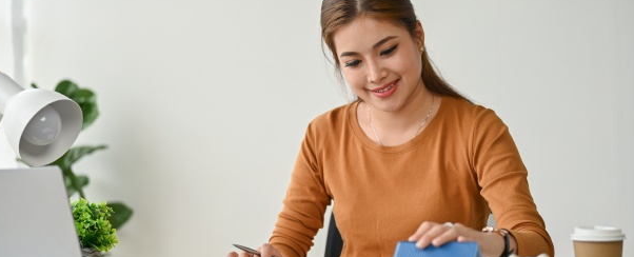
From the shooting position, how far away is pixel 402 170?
6.38 feet

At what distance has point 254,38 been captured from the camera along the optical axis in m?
3.62

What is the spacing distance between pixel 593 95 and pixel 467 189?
1.45 m

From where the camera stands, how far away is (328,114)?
2.12 m

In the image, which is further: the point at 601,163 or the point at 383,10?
the point at 601,163

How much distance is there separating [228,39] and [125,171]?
2.49 feet

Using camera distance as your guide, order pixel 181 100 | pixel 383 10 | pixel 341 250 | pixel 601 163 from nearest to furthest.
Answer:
pixel 383 10
pixel 341 250
pixel 601 163
pixel 181 100

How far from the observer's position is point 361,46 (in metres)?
1.79

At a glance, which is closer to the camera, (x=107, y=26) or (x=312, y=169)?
(x=312, y=169)

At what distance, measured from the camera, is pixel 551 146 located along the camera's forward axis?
321cm

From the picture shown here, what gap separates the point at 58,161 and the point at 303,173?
1.85 meters

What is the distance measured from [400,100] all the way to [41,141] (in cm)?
77

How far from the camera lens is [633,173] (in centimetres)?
311

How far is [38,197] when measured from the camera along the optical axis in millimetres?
1306

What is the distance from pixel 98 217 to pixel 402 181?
68cm

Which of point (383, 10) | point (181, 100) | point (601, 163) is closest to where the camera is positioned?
point (383, 10)

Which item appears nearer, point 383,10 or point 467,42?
point 383,10

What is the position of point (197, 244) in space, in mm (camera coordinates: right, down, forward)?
(-527, 513, 3698)

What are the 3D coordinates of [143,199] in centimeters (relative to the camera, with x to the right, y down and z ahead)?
(-78, 32, 377)

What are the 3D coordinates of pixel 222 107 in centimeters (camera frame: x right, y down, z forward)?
(-41, -9, 367)

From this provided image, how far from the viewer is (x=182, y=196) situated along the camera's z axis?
12.2ft

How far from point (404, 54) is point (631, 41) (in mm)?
1608

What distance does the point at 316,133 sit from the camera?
209 centimetres
